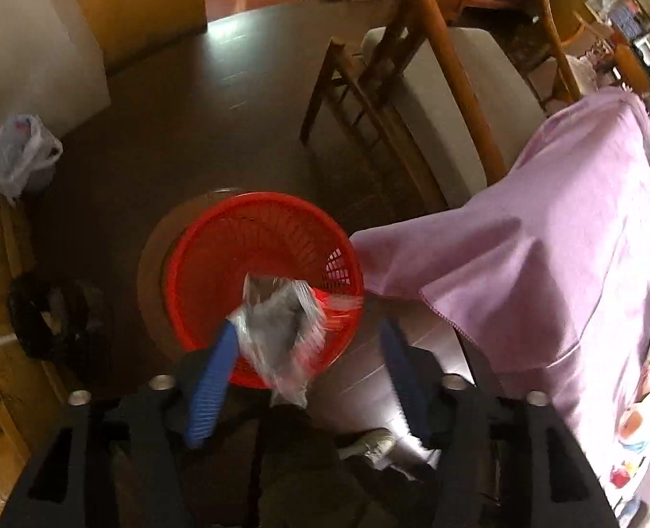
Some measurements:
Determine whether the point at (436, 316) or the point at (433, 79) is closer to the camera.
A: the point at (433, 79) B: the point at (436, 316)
A
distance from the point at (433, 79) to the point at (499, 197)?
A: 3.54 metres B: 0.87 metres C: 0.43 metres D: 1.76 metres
C
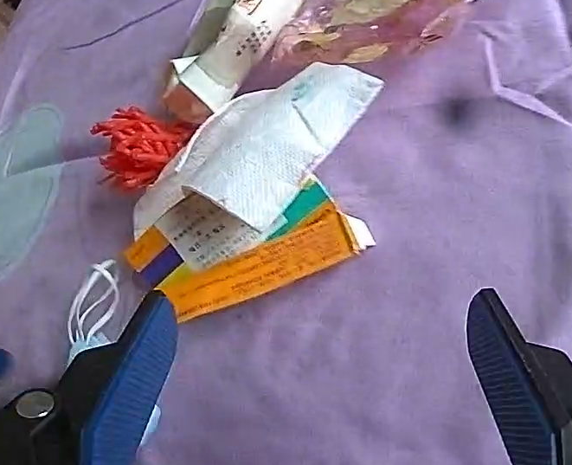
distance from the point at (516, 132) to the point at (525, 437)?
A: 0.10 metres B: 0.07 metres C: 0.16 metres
C
